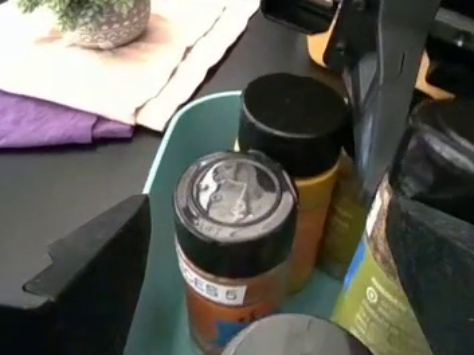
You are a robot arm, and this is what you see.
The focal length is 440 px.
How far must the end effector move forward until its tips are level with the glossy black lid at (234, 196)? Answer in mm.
The glossy black lid at (234, 196) is 40mm ahead.

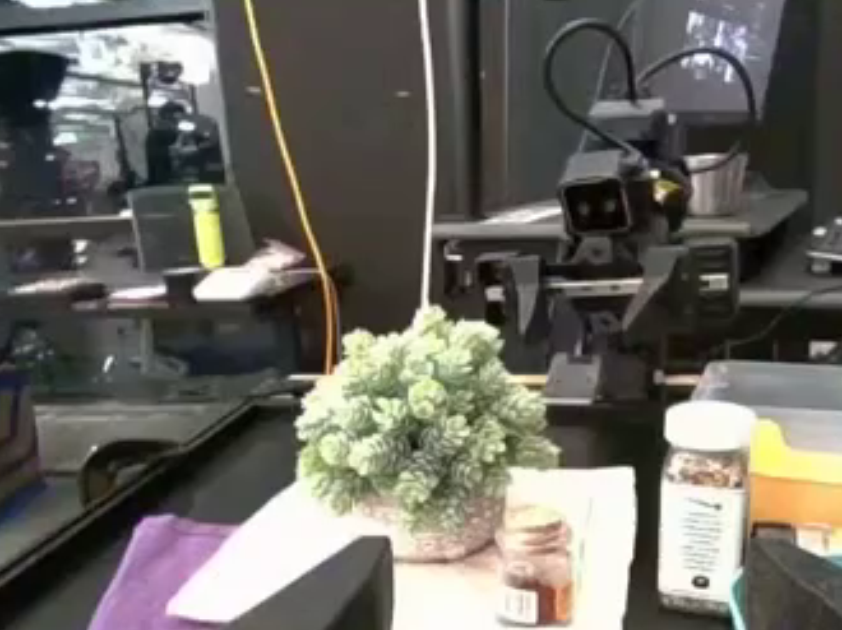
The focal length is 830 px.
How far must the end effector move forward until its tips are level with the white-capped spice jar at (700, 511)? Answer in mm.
The white-capped spice jar at (700, 511) is 288mm ahead.

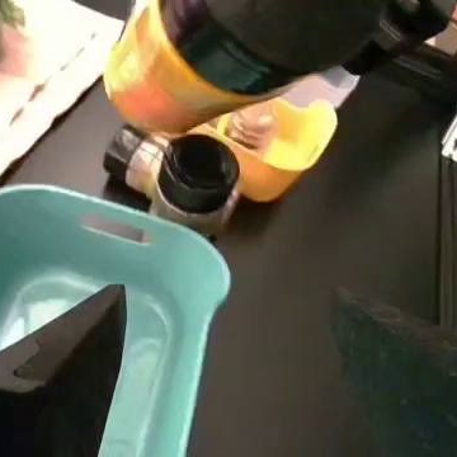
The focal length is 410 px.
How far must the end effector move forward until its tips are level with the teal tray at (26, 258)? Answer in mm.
The teal tray at (26, 258) is 145mm ahead.

